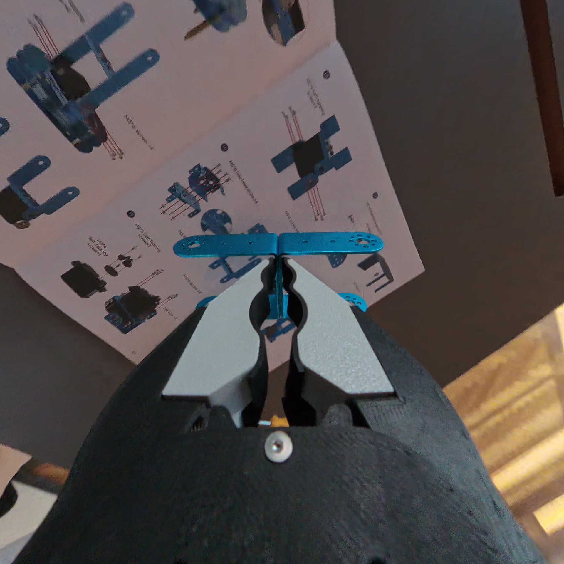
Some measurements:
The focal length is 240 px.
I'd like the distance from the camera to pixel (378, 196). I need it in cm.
20.8
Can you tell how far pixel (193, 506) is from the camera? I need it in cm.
4.2
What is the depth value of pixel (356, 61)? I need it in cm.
17.0
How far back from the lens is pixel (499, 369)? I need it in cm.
222.9
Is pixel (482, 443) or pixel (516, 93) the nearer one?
pixel (516, 93)
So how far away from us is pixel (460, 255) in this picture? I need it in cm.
24.8
